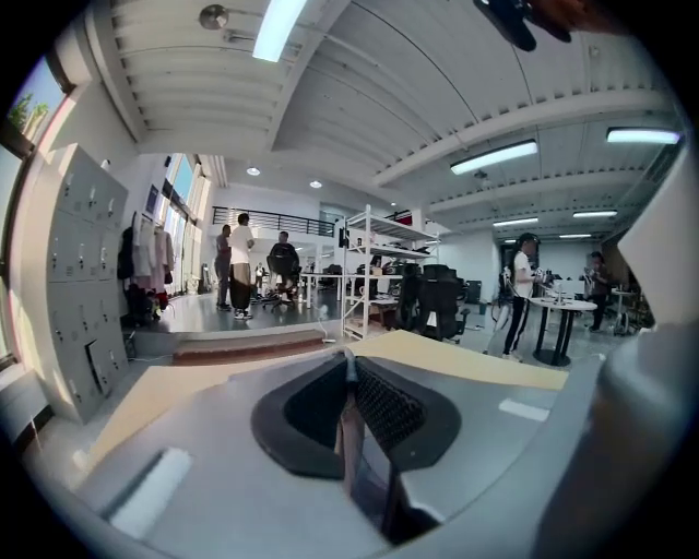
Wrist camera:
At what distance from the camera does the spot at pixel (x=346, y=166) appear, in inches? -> 96.5 inches
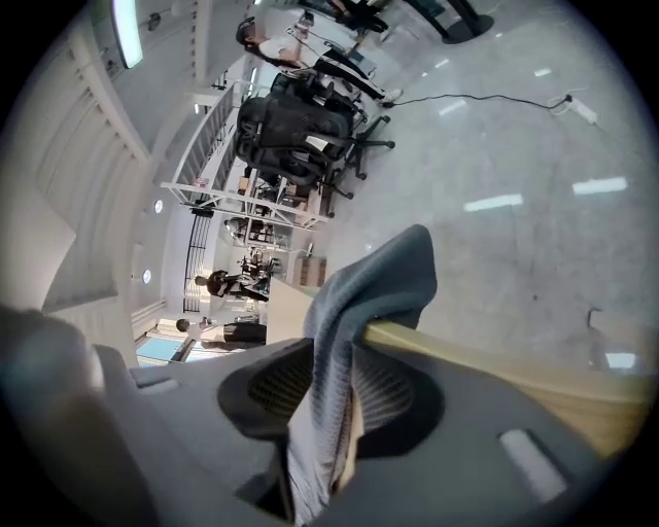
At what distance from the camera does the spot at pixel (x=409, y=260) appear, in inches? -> 4.6 inches
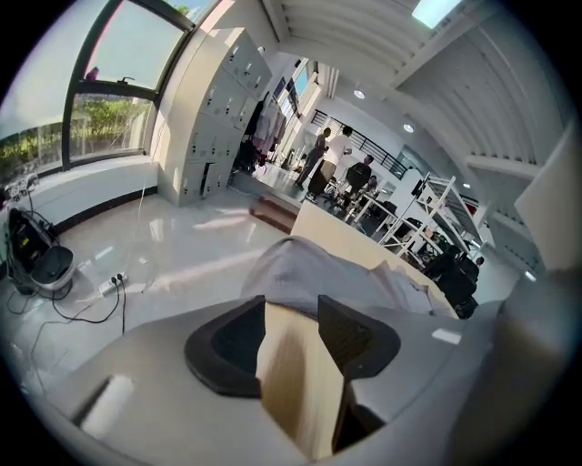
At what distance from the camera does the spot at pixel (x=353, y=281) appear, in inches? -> 8.4 inches
